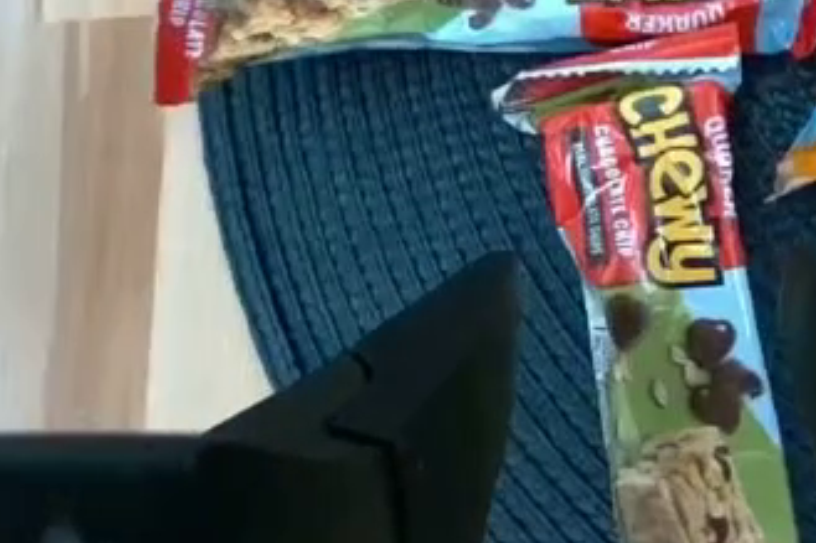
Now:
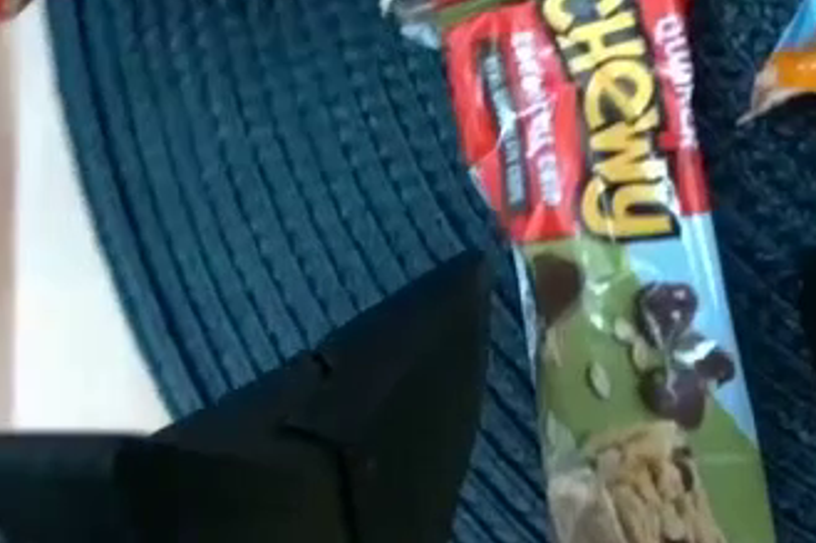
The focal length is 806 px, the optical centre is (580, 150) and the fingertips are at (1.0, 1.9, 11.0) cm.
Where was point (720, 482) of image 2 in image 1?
[751, 473]
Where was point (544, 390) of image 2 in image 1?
[616, 401]
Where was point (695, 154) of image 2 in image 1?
[734, 222]
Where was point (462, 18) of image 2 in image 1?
[555, 113]
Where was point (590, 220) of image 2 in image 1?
[654, 270]
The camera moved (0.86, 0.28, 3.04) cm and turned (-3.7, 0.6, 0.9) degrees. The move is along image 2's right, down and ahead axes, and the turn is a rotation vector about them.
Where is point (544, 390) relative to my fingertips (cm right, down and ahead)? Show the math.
Match in image 1: (616, 401)
Lens distortion: small
With the camera's turn undone = (616, 401) rotated by (3.7, -0.6, -0.9) degrees = (610, 344)
Parallax in x = 610 - 544 = 66 px
Pixels from centre = 610 - 580 = 30 px
Depth = (focal length * move right - pixels from centre * move ahead) / parallax = (806 * 0.86 - 30 * 3.04) / 66 = (693.16 - 91.2) / 66 = 601.96 / 66 = 9.1 cm
Right of the camera = (x - centre x) * depth / focal length = (544 - 580) * 9.1 / 806 = -0.4 cm
Down from the camera = (y - centre y) * depth / focal length = (390 - 150) * 9.1 / 806 = 2.7 cm
From the fingertips = (right, down, depth) - fingertips = (-0.4, 2.7, 9.1) - (1.0, 1.9, 11.0) = (-1.4, 0.8, -1.9) cm
Between the fingers? yes
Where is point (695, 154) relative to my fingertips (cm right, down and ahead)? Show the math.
Match in image 1: (734, 222)
Lens distortion: small
With the camera's turn undone = (734, 222) rotated by (3.7, -0.6, -0.9) degrees = (725, 167)
Parallax in x = 725 - 695 = 30 px
Pixels from centre = 725 - 580 = 145 px
Depth = (focal length * move right - pixels from centre * move ahead) / parallax = (806 * 0.86 - 145 * 3.04) / 30 = (693.16 - 440.8) / 30 = 252.36 / 30 = 8.4 cm
Right of the camera = (x - centre x) * depth / focal length = (695 - 580) * 8.4 / 806 = 1.2 cm
Down from the camera = (y - centre y) * depth / focal length = (154 - 150) * 8.4 / 806 = 0.0 cm
From the fingertips = (right, down, depth) - fingertips = (1.2, 0.0, 8.4) - (1.0, 1.9, 11.0) = (0.2, -1.9, -2.6) cm
Between the fingers? no
